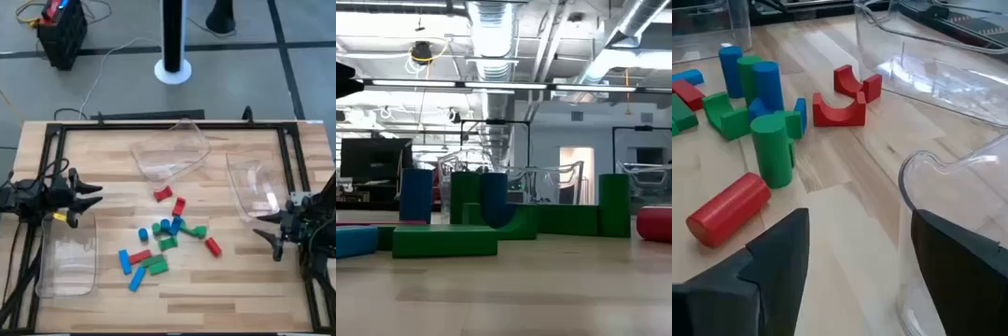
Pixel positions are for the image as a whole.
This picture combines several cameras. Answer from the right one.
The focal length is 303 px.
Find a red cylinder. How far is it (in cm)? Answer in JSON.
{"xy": [729, 209], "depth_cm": 22.8}
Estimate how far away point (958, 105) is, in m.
0.40
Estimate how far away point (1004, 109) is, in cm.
38.8
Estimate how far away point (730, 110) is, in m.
0.36
